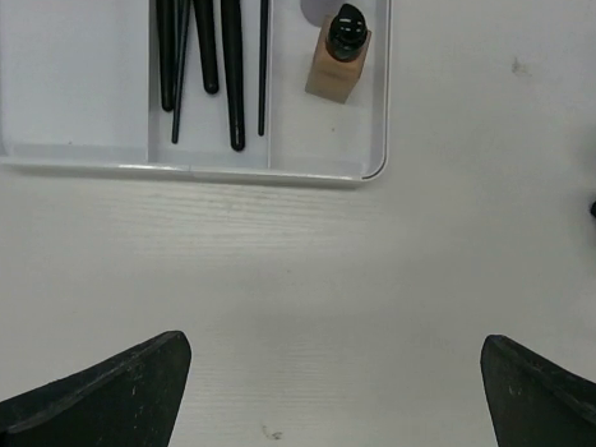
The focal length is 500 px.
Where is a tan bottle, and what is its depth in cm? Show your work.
Location: (342, 46)
Edge pixels: (316, 45), (365, 59)
Span in pixels = sqrt((365 - 316)**2 + (59 - 45)**2) = 51 px
Real span ~ 3.1 cm
Distance = focal length * real span / span in pixels = 500 * 3.1 / 51 = 30.4 cm
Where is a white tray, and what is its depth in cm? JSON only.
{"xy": [59, 46], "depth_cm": 33.9}
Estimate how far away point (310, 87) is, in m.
0.359
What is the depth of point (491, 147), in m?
0.406
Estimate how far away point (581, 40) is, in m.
0.412
